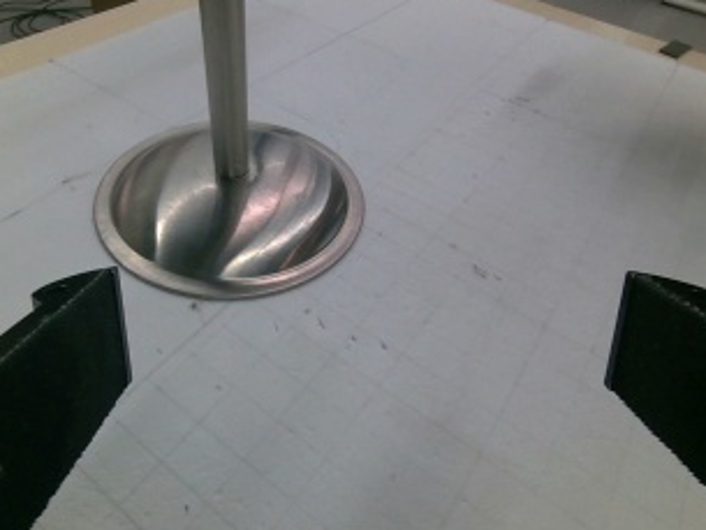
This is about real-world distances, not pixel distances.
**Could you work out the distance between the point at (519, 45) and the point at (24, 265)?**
The distance is about 0.452 metres.

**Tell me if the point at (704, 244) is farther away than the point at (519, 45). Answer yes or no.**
no

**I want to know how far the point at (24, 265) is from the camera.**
About 0.231 metres from the camera.

